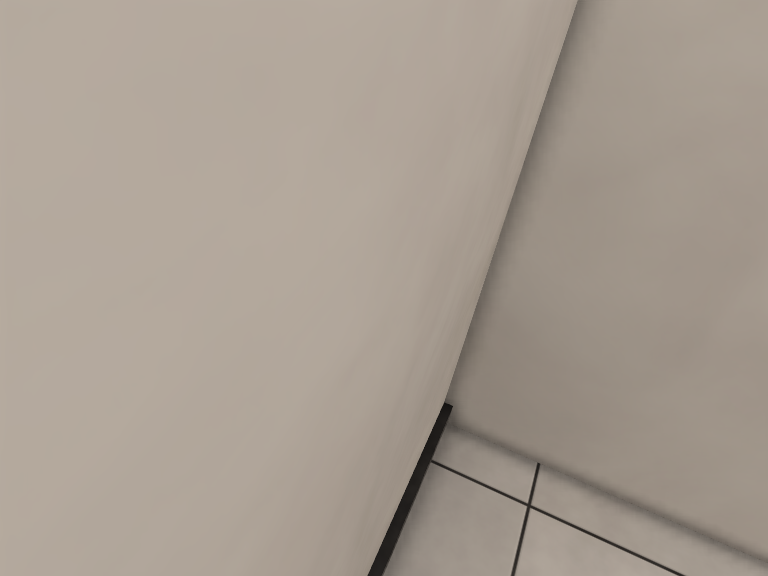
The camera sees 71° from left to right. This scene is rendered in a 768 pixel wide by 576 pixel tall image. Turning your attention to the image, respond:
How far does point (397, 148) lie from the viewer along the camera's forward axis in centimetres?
18.0

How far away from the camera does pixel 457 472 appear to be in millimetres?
1047

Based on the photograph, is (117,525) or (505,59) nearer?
(117,525)

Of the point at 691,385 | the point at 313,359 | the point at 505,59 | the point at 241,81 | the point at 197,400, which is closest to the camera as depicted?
the point at 241,81

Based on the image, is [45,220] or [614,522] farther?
[614,522]

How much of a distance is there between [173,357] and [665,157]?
71.5 cm

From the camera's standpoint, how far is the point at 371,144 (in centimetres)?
15.5

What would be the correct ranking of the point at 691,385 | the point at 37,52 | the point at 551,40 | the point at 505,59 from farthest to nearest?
1. the point at 691,385
2. the point at 551,40
3. the point at 505,59
4. the point at 37,52

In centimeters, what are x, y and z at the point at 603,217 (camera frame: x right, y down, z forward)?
(30.6, -9.8, 74.5)

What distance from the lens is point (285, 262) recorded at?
0.13 m

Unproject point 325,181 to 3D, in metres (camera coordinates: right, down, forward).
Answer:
(-0.015, -0.027, 0.134)

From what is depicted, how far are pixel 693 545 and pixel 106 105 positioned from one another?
1222mm

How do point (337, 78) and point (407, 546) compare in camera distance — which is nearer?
point (337, 78)

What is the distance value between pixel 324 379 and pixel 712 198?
663mm

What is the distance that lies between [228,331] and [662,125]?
0.69 metres

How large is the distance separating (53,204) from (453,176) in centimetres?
24.7

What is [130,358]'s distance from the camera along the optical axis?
0.09m

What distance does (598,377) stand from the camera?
0.91 meters

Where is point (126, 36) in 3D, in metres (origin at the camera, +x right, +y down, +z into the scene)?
(-0.031, -0.030, 0.064)

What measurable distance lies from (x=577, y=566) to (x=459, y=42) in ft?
3.24

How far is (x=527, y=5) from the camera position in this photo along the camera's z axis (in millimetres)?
315

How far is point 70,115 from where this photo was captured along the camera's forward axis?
61 millimetres

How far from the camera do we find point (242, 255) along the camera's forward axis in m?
0.11
